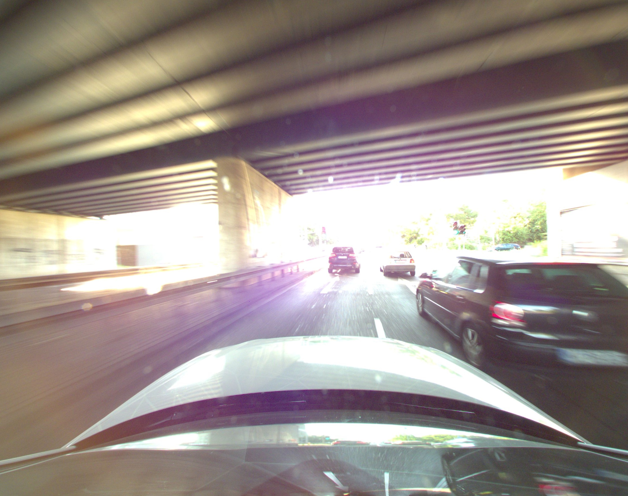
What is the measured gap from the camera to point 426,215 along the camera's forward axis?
76.7m

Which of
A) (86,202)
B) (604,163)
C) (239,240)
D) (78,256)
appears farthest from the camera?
(78,256)

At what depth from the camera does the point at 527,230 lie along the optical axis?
2055 inches

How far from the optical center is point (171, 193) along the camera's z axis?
1480cm

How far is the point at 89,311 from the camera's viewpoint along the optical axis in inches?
119

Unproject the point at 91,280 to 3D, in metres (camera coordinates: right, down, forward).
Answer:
(-8.32, 1.23, 8.63)

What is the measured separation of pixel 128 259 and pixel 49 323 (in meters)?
30.3

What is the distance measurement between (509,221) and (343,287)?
46427 mm

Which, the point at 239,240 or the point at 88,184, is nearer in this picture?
the point at 239,240

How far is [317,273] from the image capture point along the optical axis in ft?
47.5

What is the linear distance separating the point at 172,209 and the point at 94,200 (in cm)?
473

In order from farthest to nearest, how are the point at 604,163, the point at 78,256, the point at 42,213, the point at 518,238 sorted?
the point at 518,238
the point at 78,256
the point at 42,213
the point at 604,163

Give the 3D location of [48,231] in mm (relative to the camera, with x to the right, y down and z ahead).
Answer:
(-21042, -1129, 18341)

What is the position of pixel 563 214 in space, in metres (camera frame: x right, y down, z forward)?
(12.82, -1.64, 12.30)

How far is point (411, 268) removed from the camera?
38.7ft

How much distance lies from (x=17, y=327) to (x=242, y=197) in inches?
276

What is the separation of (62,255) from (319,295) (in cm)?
2390

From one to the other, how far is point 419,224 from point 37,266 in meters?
81.7

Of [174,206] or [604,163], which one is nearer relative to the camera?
[604,163]

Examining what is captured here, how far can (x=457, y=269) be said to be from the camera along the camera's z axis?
372 centimetres

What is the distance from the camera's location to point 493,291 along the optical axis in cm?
261

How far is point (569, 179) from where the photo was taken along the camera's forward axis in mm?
12016

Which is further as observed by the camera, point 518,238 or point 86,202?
point 518,238
